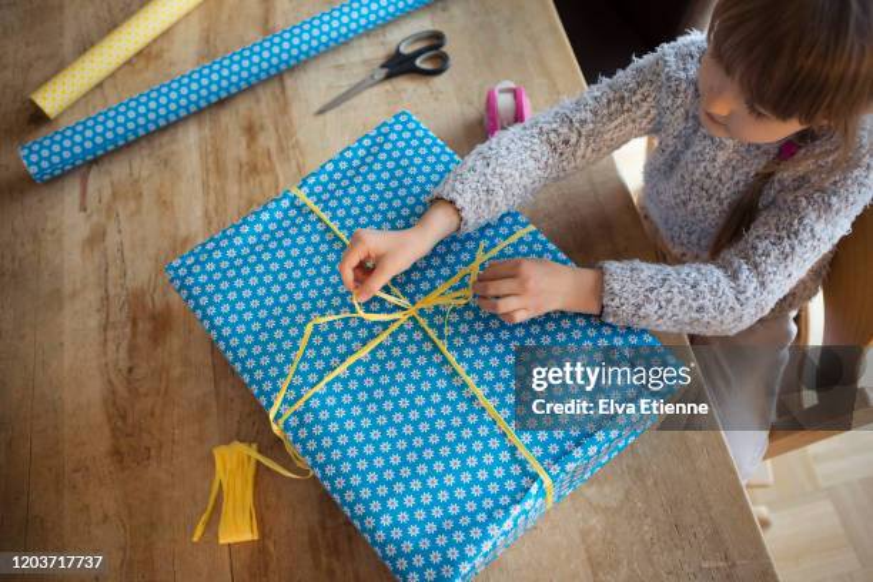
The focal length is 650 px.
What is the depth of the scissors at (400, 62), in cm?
91.1
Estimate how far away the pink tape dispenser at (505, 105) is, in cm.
85.0
